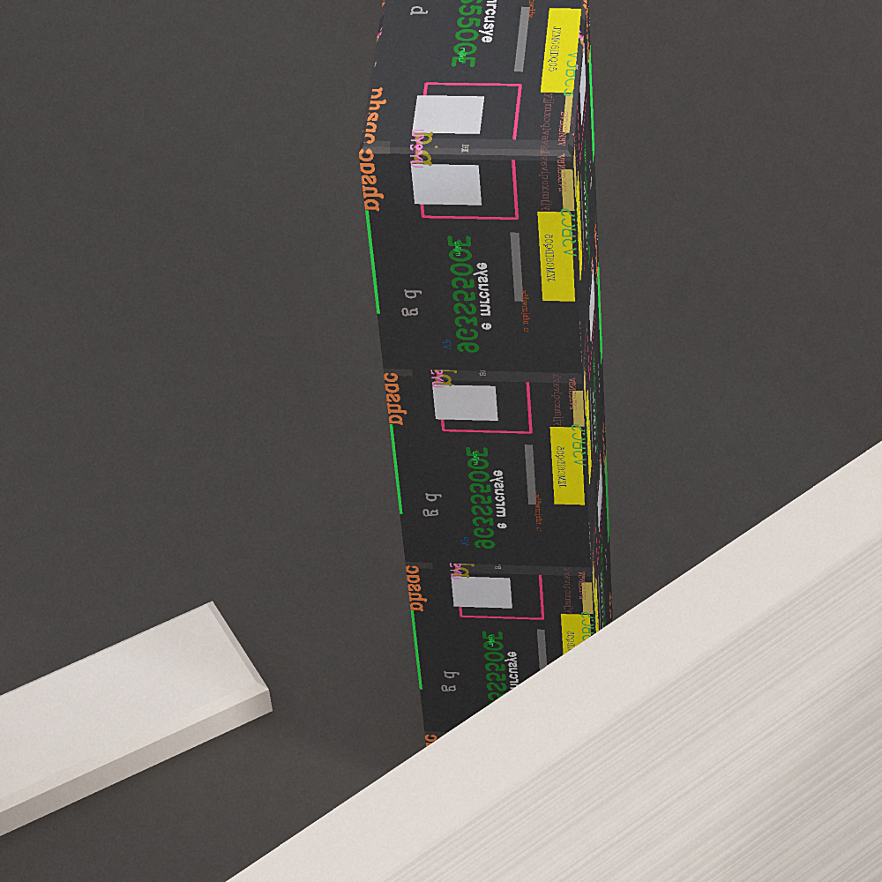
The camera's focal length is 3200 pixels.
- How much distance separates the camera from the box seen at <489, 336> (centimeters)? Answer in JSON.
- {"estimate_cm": 60.1}
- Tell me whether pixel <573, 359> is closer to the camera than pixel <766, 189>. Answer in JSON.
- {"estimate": true}
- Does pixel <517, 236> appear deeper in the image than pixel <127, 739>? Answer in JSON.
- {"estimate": false}
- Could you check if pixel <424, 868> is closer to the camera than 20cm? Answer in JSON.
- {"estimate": false}
